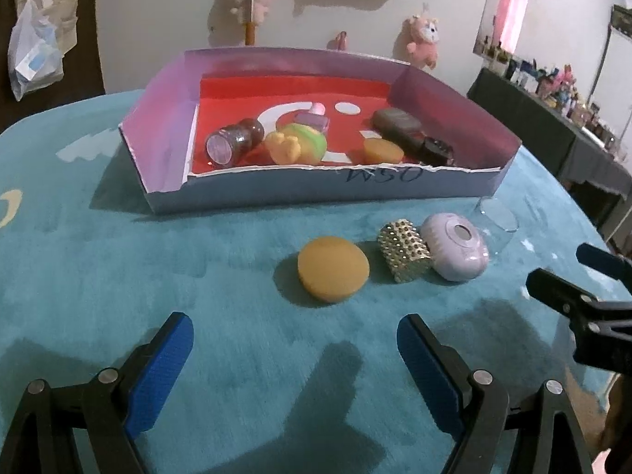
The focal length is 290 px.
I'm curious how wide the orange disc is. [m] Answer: 0.037
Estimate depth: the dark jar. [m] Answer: 0.203
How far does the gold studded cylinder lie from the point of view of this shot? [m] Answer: 0.152
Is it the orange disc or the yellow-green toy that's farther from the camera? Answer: yellow-green toy
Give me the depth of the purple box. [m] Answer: 0.214
